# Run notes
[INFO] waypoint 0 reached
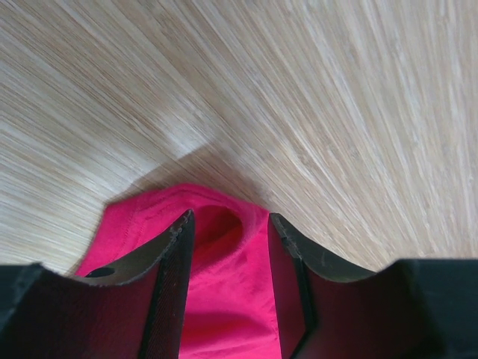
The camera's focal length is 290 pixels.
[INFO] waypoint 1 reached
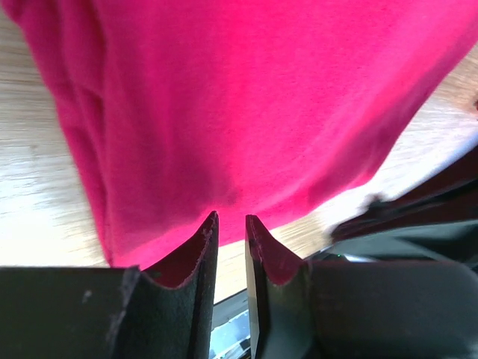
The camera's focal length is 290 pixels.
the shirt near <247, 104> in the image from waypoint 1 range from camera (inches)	4.5
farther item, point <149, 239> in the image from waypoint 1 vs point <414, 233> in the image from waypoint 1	point <414, 233> in the image from waypoint 1
